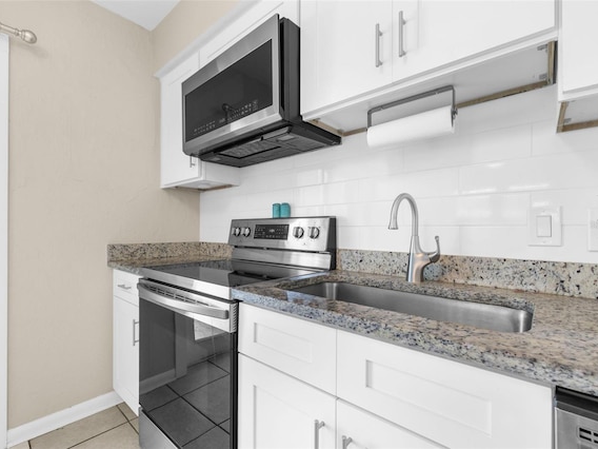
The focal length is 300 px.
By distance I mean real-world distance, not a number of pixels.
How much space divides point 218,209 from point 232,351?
1368 millimetres

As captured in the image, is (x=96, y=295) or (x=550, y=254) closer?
(x=550, y=254)

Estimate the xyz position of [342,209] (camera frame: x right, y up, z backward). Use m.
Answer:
(0.22, 0.08, -1.54)

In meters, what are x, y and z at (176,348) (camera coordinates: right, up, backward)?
(-0.55, -0.56, -1.35)

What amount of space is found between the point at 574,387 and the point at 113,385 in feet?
7.56

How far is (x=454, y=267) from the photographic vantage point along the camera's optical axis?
3.91 ft

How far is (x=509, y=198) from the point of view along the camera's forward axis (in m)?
1.09

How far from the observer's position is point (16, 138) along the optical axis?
1.61m

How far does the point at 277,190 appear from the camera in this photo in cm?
184

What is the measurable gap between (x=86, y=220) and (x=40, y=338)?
0.71 m

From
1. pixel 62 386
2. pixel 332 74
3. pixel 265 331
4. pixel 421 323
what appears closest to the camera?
pixel 421 323

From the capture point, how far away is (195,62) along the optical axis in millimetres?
1855

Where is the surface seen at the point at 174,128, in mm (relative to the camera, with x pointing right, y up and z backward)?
(-850, 654, -2033)

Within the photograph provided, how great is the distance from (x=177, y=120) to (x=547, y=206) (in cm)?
200

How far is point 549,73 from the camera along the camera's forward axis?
931 mm

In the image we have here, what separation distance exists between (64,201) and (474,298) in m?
2.15

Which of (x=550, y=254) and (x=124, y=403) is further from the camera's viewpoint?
(x=124, y=403)

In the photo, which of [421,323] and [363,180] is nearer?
[421,323]

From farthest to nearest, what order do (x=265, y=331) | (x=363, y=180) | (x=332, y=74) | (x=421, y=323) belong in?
(x=363, y=180), (x=332, y=74), (x=265, y=331), (x=421, y=323)

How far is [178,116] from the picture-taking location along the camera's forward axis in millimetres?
1987

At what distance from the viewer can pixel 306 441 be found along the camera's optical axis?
0.85 m

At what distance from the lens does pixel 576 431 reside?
1.58 feet

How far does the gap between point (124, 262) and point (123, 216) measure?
1.11 ft
